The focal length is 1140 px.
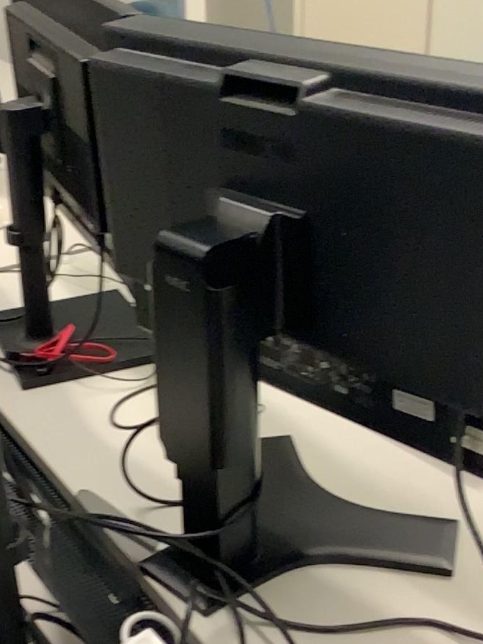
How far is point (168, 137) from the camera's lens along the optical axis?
1143 millimetres

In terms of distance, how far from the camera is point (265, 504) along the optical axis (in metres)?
1.24

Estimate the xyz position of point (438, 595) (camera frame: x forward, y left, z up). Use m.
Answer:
(1.15, -0.20, -0.28)

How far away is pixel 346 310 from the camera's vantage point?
1053 millimetres

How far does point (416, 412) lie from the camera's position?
1.09 m

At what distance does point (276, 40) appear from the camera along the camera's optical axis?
115 centimetres

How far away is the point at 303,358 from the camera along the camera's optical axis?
1123 millimetres

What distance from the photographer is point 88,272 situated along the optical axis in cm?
194

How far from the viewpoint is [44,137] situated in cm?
152

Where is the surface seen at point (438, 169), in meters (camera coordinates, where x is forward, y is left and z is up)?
(0.91, -0.15, 0.12)

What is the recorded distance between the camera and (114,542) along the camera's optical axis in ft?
4.13

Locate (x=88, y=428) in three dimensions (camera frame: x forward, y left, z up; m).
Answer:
(1.46, 0.20, -0.14)
